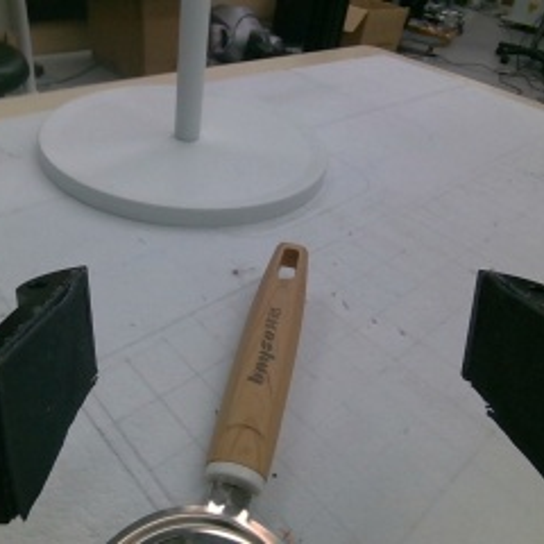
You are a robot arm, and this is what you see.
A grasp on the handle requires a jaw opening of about 22 mm.
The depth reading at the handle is 185 mm.
